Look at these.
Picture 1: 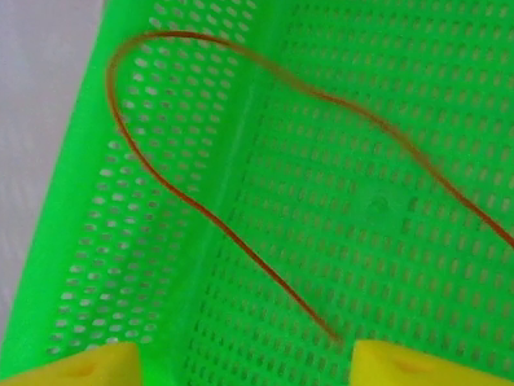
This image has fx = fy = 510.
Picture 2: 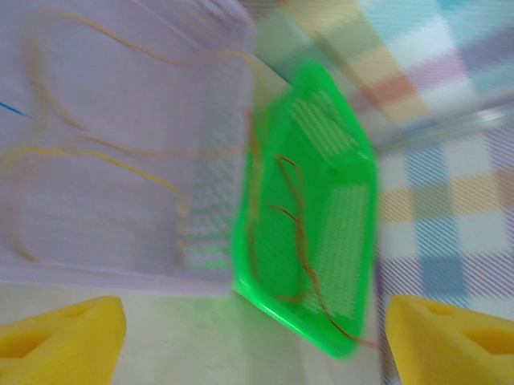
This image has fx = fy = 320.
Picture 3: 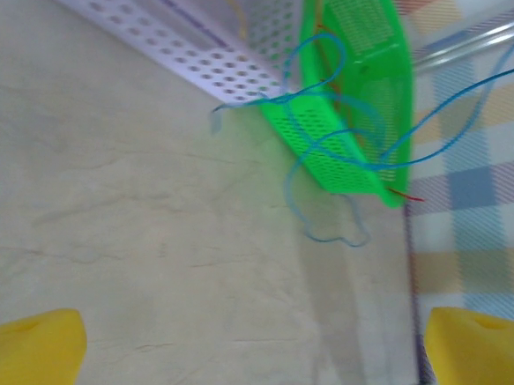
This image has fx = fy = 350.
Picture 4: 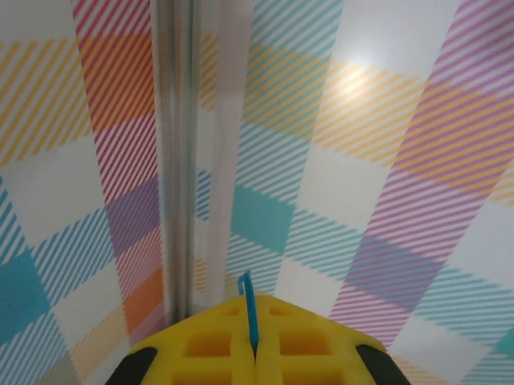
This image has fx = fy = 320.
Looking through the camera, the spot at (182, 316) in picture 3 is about 28 cm away.
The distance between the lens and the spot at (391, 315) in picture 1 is 26 cm.
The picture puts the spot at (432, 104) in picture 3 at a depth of 85 cm.
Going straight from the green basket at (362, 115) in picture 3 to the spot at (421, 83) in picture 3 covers 41 cm.
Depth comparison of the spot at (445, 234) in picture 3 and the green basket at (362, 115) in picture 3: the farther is the spot at (445, 234) in picture 3.
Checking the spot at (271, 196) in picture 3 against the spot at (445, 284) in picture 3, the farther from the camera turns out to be the spot at (445, 284) in picture 3.
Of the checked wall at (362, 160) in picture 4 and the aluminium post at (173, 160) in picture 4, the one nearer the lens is the checked wall.
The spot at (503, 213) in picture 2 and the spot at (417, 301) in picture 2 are 74 cm apart.
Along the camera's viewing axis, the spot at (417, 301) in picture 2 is 8 cm out.
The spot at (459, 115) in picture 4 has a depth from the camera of 27 cm.
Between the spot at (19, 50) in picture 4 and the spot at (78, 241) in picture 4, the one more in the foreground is the spot at (19, 50) in picture 4.
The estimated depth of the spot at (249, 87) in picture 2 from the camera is 36 cm.
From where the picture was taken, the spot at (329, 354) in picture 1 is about 27 cm away.
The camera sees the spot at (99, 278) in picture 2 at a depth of 20 cm.
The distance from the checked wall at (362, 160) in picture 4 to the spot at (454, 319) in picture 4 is 22 cm.
